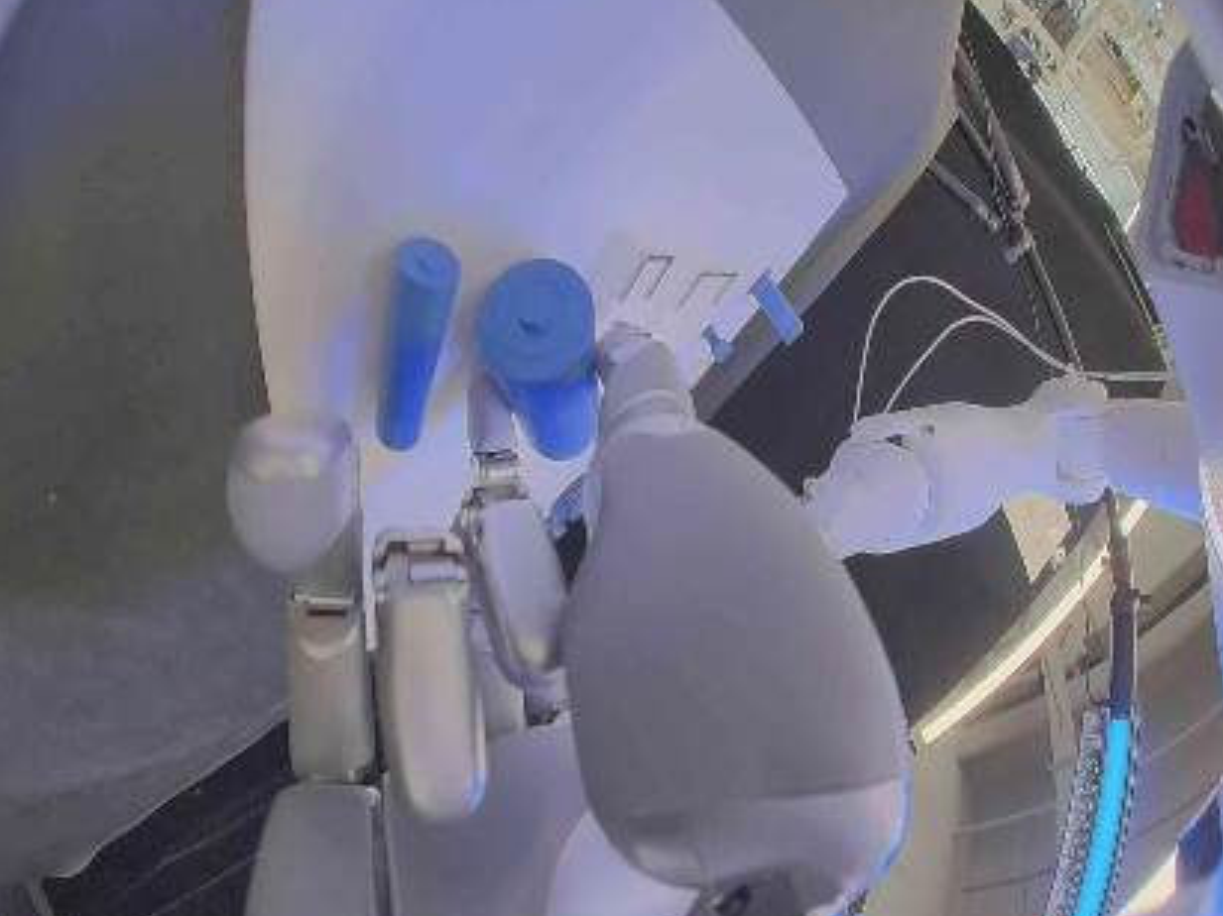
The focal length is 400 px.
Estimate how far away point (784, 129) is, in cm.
13.6
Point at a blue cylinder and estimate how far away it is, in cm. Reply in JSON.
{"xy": [427, 275], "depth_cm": 7.4}
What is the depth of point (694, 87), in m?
0.093
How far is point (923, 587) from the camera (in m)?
0.821
